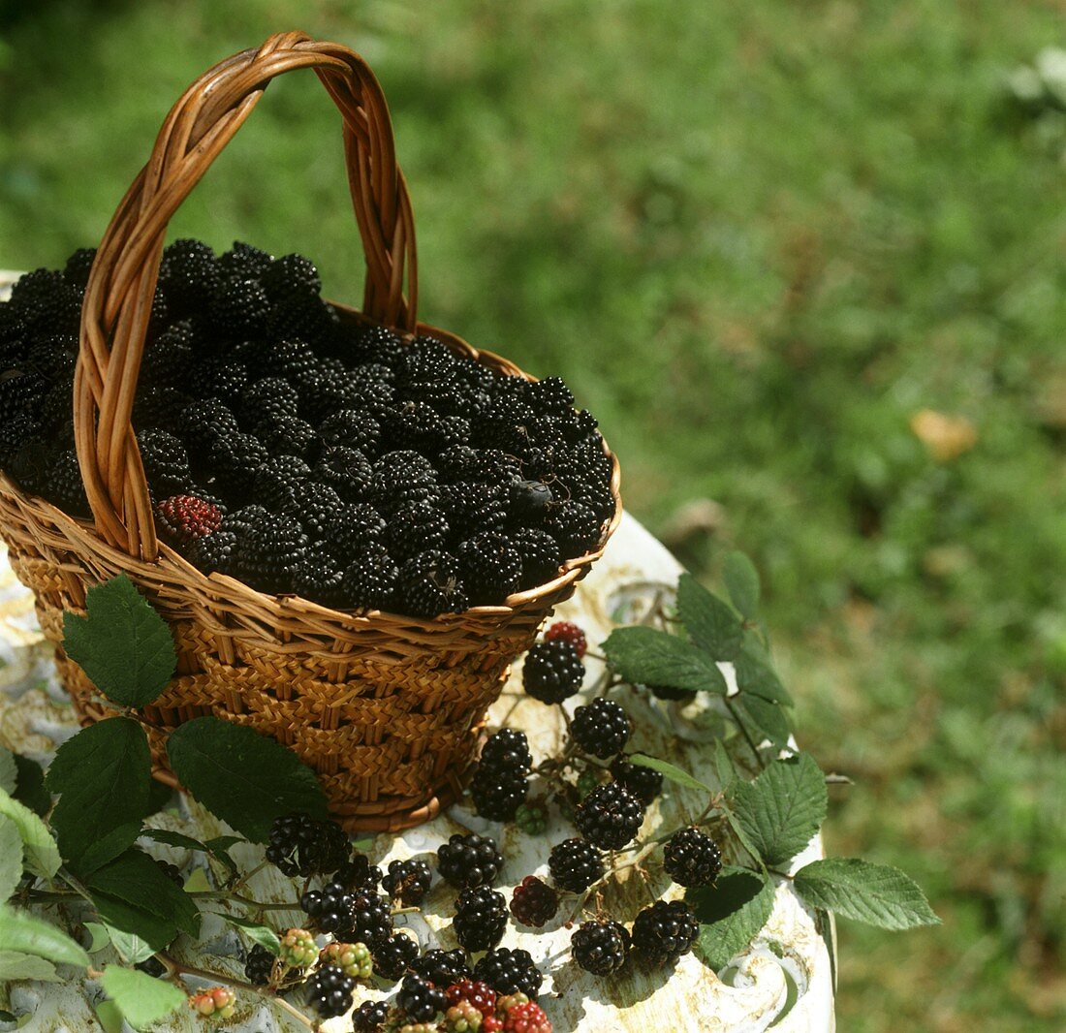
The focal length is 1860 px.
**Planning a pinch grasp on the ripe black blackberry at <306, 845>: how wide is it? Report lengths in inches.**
0.7 inches

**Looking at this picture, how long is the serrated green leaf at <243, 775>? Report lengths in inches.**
2.1 inches.

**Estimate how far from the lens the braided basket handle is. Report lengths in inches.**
Somewhere near 20.1 inches.

